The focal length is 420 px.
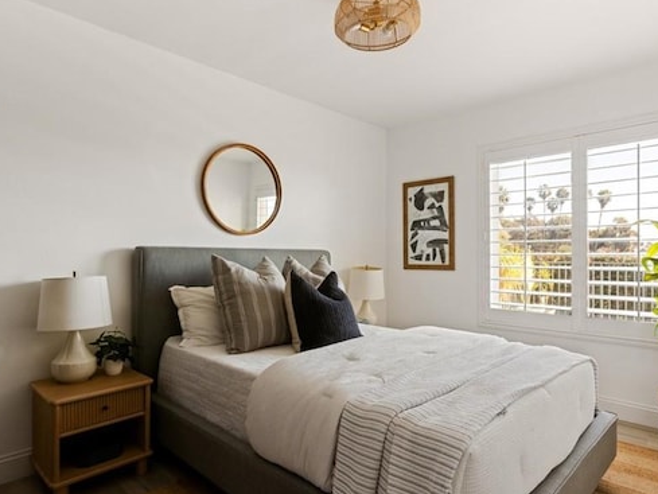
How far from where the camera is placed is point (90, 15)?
235cm

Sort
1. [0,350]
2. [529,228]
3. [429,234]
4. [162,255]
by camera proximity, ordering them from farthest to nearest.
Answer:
[429,234] > [529,228] > [162,255] > [0,350]

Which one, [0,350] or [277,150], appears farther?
[277,150]

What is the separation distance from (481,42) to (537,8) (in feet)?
1.29

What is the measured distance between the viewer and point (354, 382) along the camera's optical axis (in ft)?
5.25

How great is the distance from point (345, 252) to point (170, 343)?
1945 mm

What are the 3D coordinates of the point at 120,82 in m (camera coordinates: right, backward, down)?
(-1.26, -2.54, -0.99)

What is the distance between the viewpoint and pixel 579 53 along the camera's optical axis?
8.98 ft

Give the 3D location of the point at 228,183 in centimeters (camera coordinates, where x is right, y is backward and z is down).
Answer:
(-74, -308, -46)

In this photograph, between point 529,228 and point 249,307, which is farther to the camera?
point 529,228

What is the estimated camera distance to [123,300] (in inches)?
100

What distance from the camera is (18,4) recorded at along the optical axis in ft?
7.21

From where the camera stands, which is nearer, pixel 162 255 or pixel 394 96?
pixel 162 255

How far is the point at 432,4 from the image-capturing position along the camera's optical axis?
2.21 meters

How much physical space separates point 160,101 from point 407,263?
8.74 feet

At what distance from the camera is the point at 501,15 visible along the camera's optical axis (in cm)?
230

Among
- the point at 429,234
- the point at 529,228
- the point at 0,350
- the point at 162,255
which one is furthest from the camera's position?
the point at 429,234

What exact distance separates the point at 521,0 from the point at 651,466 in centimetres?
266

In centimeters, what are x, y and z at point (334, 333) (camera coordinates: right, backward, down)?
(3, -229, 47)

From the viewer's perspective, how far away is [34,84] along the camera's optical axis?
2241mm

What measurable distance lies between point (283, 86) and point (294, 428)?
103 inches

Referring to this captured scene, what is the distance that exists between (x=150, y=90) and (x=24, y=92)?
2.21ft

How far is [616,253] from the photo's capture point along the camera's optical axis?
2.96 metres
